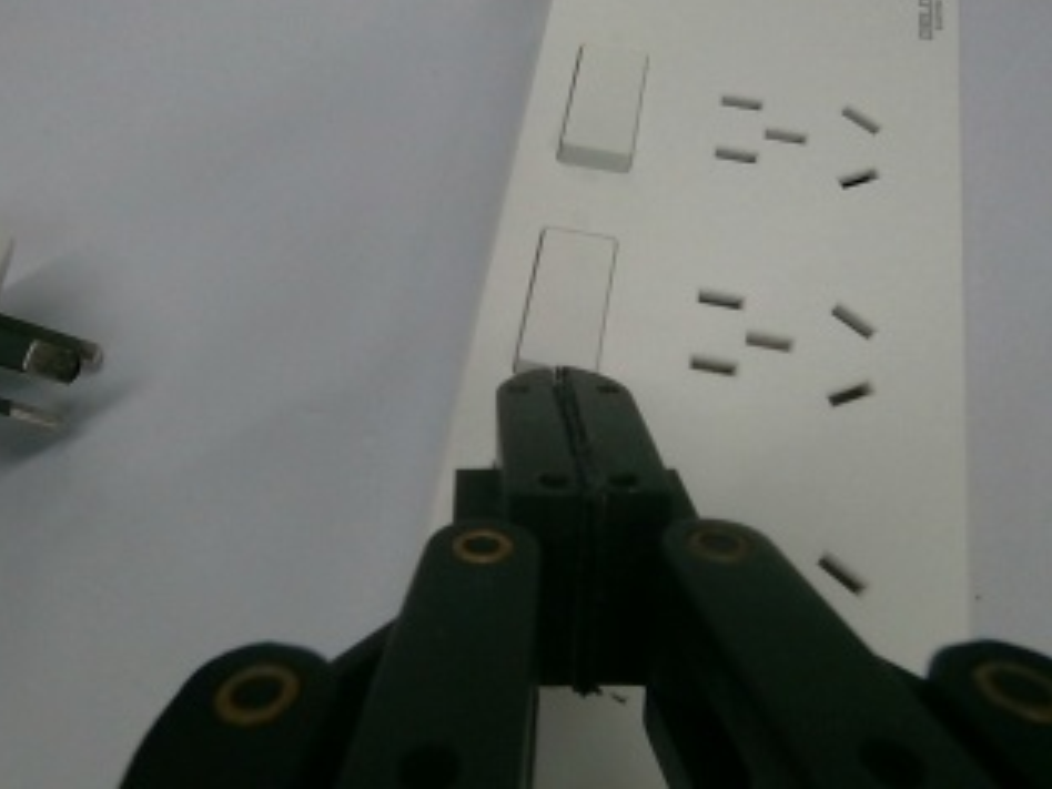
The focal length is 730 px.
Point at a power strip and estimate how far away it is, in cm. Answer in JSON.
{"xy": [724, 267], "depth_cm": 13.0}
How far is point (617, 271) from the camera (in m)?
0.130
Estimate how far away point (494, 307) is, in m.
0.129
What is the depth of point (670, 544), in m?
0.073
